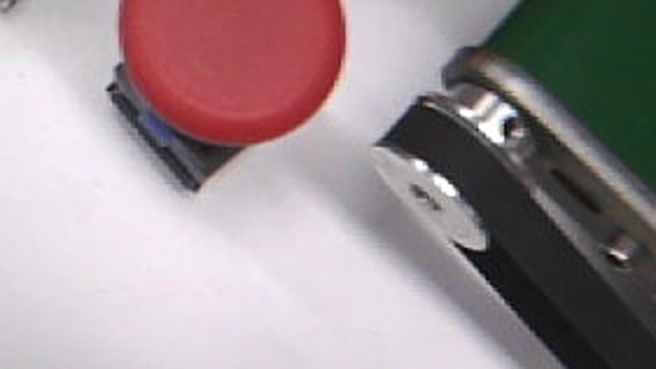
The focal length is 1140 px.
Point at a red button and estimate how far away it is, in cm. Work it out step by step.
Pixel: (232, 10)
Opposite edges: (120, 32), (344, 32)
Size in pixels = 344 - 120 = 224 px
True size: about 3.7 cm
Depth = focal length * true size / size in pixels = 1140 * 3.7 / 224 = 18.8 cm
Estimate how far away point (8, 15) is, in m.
0.259
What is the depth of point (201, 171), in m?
0.238
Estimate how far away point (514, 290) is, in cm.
22.6
